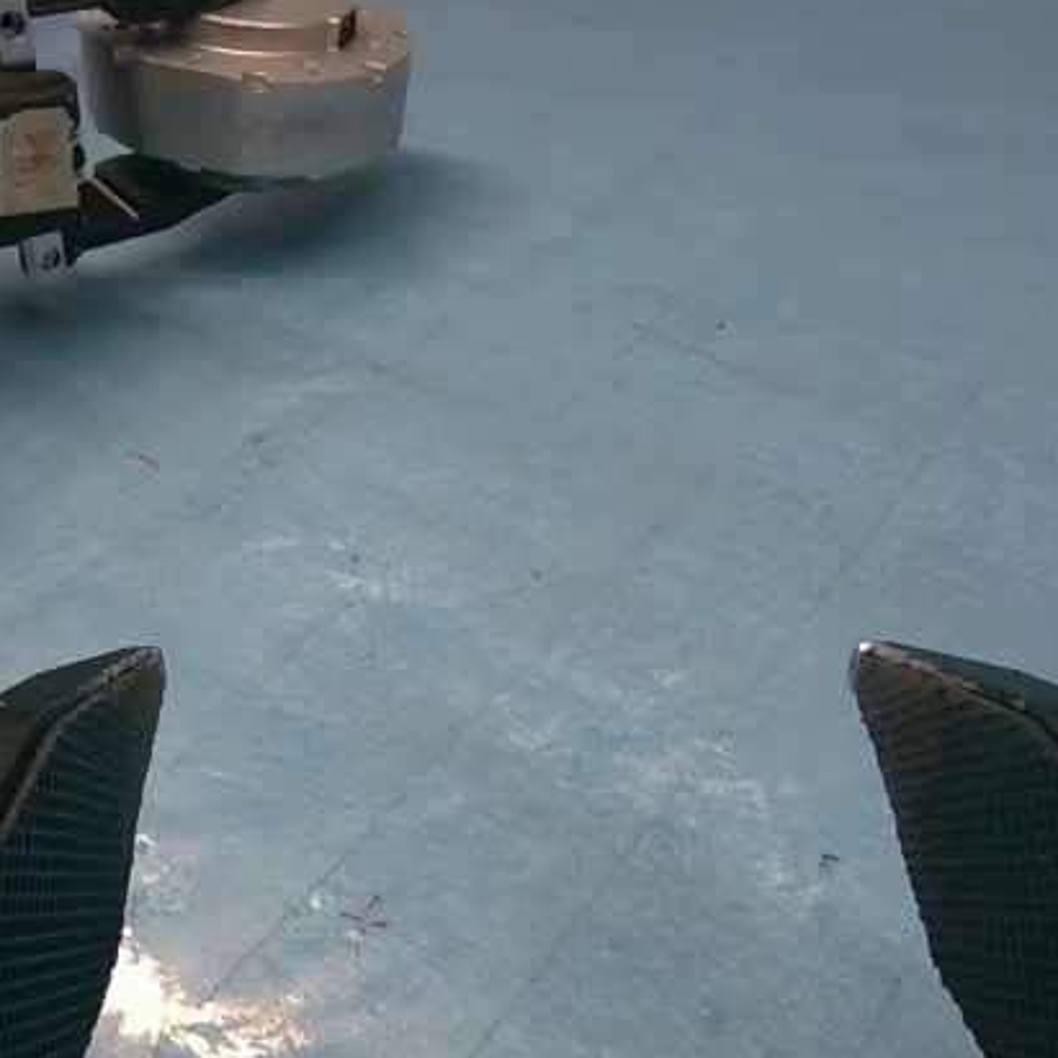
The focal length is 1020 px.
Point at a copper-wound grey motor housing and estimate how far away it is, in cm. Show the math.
Location: (279, 88)
Edge pixels: (234, 3), (272, 189)
Apparent size = sqrt((272 - 234)^2 + (189 - 3)^2) = 190 px
Physical size ≈ 4.8 cm
Depth = focal length * physical size / apparent size = 1020 * 4.8 / 190 = 25.8 cm
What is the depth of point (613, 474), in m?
0.21
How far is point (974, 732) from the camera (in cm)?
8.2
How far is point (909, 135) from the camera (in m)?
0.30
